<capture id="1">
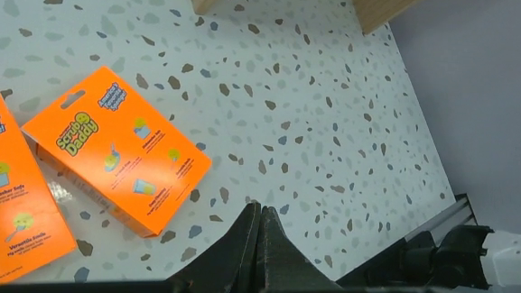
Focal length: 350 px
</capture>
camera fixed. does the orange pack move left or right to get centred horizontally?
Right

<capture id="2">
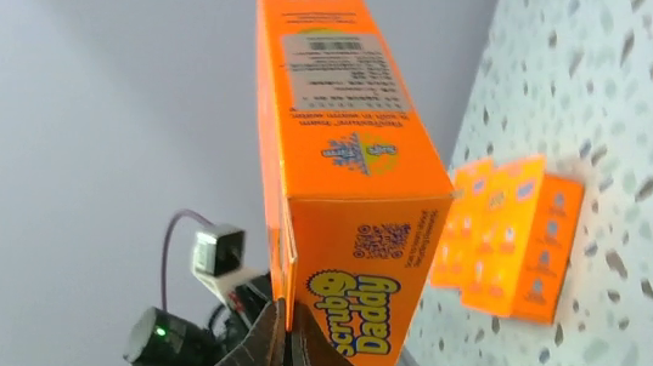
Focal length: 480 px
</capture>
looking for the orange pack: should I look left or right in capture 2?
Right

